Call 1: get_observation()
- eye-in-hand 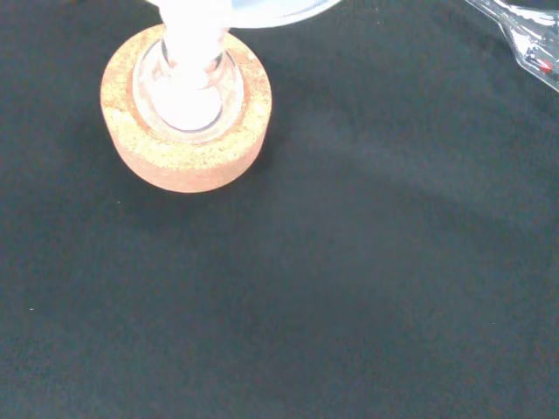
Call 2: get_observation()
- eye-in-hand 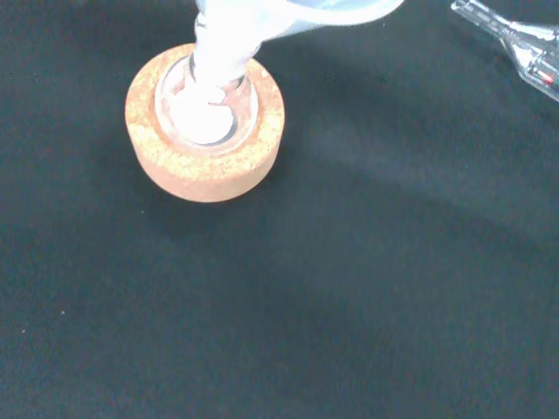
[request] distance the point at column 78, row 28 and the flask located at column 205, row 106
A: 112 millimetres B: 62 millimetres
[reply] A
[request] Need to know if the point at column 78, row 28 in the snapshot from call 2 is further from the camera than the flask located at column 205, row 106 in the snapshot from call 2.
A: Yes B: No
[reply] A
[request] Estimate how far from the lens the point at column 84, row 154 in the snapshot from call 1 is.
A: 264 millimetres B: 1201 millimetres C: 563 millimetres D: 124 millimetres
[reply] A
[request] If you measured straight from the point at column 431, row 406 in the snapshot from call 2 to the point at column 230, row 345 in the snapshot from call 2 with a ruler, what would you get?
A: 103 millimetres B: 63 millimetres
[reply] A
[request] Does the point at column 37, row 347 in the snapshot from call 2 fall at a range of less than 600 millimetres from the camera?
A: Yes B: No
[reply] A
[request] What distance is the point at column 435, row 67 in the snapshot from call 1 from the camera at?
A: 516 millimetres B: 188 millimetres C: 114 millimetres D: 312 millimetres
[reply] D
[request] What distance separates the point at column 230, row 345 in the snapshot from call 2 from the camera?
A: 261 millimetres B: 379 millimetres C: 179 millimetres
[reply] A
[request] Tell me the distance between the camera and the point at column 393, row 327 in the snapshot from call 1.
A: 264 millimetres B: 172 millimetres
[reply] A
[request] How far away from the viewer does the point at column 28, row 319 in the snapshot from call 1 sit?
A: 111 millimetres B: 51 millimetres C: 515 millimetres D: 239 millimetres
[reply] D
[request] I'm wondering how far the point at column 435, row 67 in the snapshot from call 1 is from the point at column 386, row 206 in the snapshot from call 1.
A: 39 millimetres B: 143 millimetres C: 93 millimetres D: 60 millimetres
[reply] C
